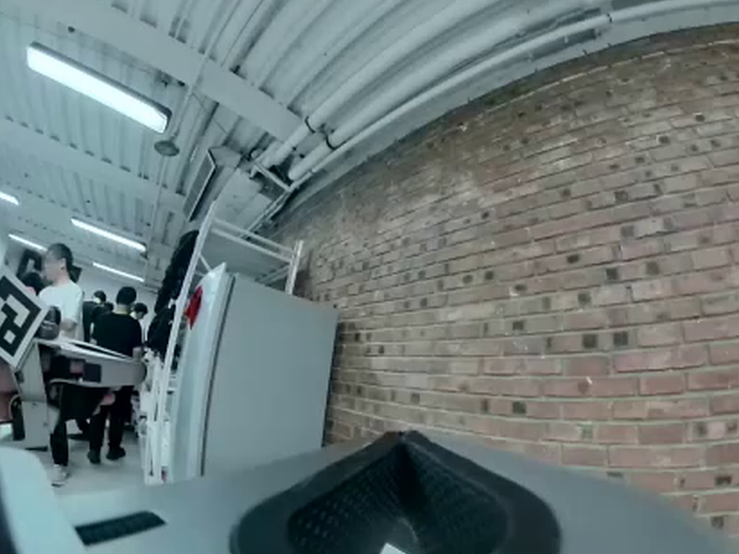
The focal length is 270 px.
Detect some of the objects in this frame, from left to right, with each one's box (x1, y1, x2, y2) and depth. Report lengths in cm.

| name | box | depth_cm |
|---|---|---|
| white metal shelf rack | [142, 203, 303, 484] | 144.5 |
| white refrigerator | [143, 267, 337, 482] | 88.4 |

